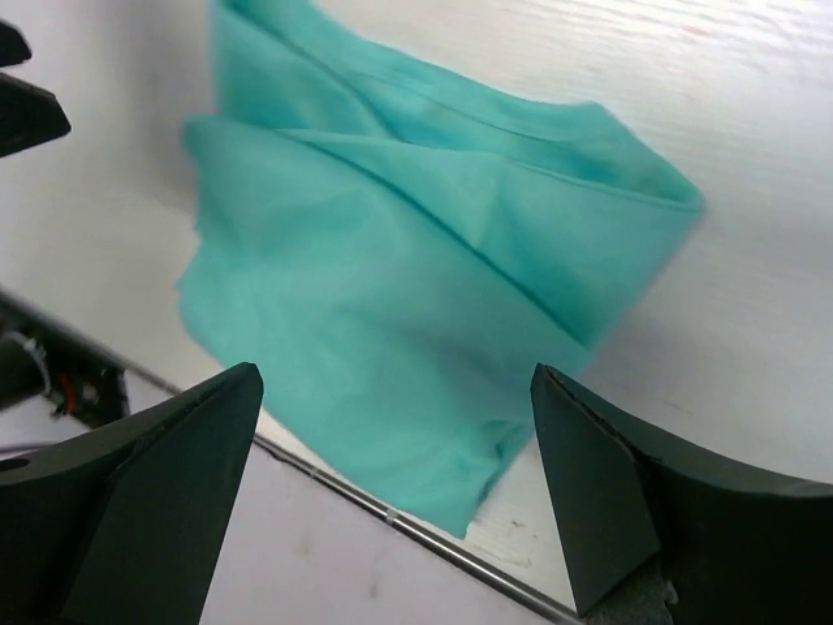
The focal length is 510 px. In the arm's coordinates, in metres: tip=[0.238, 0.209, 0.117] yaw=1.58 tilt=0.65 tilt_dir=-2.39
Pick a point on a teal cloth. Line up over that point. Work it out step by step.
Teal cloth: at (421, 233)
Where the gripper would land: (492, 288)
Gap right in the image: about -0.032 m
Gap up in the image: about 0.020 m
Image right, in the arm's axes = (cos(yaw), sin(yaw)) = (cos(1.58), sin(1.58)) = (-0.009, 1.000)
Image up, in the arm's axes = (-sin(yaw), cos(yaw)) = (-1.000, -0.009)
Move = gap right * image right + gap up * image up = -0.032 * (-0.009, 1.000) + 0.020 * (-1.000, -0.009) = (-0.020, -0.032) m
Target = tip + move = (0.238, 0.209) + (-0.020, -0.032) = (0.218, 0.177) m
Length of the move = sqrt((-0.020)^2 + (-0.032)^2) = 0.038 m
Lined up to begin with (within 0.02 m)? 0.038 >= 0.02, so no
